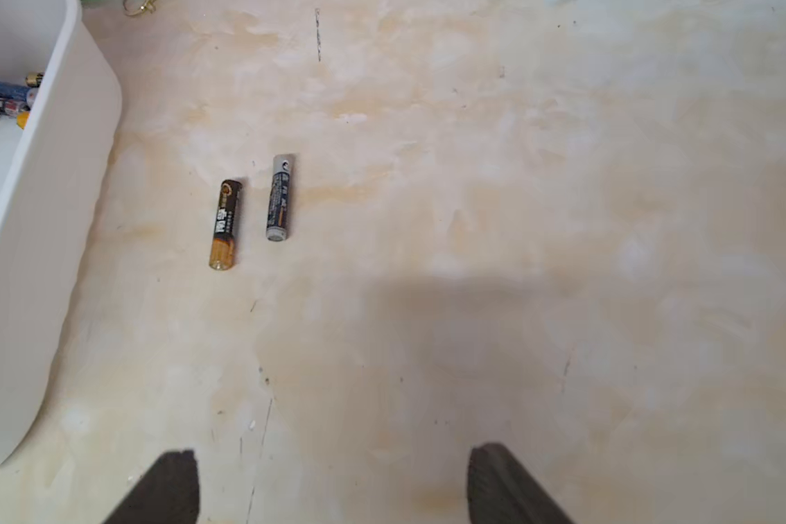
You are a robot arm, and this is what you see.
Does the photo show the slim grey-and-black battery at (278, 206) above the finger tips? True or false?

True.

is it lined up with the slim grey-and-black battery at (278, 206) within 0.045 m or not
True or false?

True.

